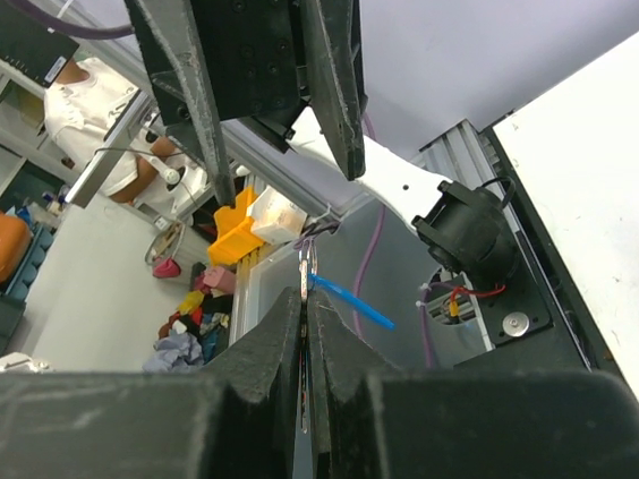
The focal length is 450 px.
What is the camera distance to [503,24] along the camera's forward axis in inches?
25.01

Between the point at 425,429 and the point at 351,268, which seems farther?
the point at 351,268

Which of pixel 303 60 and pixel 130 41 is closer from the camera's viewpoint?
pixel 303 60

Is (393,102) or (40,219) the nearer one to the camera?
(393,102)

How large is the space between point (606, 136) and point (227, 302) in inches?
86.12

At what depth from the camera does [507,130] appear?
2.176 ft

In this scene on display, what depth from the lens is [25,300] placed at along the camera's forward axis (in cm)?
199.7

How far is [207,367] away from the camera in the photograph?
0.081 meters

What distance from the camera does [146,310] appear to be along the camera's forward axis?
246.6 centimetres

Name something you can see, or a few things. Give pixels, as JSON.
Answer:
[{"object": "small metal key", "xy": [304, 281]}]

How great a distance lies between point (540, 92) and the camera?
0.709m

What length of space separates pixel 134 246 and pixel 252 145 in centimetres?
215.0

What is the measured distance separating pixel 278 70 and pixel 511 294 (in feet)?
1.422

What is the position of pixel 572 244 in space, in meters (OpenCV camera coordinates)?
(0.289, 0.005, 0.510)

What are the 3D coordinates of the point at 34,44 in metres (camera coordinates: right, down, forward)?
(-0.447, -0.306, 0.687)

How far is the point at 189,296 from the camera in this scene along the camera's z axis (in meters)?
2.502

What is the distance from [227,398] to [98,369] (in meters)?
2.387

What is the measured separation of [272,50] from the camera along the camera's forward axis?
189mm
